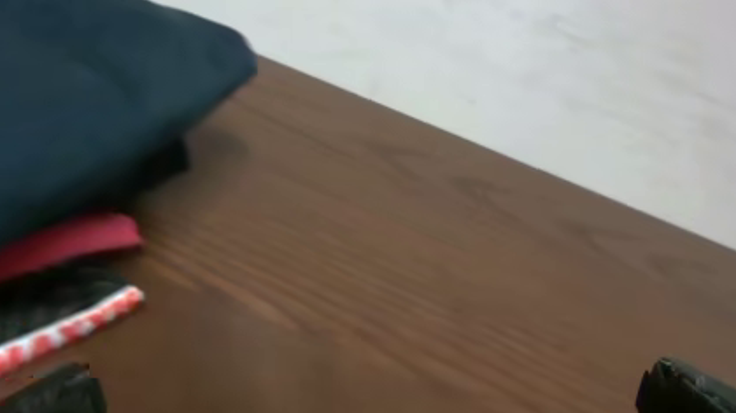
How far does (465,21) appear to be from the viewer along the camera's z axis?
1.793 ft

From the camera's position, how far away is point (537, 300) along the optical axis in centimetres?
42.4

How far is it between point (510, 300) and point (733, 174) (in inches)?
13.10

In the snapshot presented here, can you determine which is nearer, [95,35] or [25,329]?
[25,329]

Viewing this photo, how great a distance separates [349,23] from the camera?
568mm

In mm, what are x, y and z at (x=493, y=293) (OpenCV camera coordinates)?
(91, 63, 414)

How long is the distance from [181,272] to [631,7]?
454 mm

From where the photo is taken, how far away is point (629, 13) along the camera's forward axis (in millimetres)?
517

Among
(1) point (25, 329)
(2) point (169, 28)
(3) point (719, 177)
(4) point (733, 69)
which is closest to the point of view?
(1) point (25, 329)

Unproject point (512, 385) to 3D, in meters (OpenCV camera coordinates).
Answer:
(0.088, 0.108, 0.346)

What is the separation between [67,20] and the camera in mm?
299

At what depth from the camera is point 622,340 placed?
421 millimetres

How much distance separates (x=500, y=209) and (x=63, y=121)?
37.1cm

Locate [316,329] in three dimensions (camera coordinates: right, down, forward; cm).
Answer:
(-2.9, 7.0, 32.8)

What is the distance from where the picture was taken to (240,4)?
57.9 centimetres

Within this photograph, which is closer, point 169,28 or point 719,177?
point 169,28

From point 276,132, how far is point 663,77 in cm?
37.3

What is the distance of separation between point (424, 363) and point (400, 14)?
14.02 inches

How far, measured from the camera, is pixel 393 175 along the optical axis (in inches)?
19.68

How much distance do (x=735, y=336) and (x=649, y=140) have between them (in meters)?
0.20

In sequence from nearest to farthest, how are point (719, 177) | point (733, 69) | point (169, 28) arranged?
point (169, 28)
point (733, 69)
point (719, 177)

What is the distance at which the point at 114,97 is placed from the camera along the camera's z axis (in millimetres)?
274
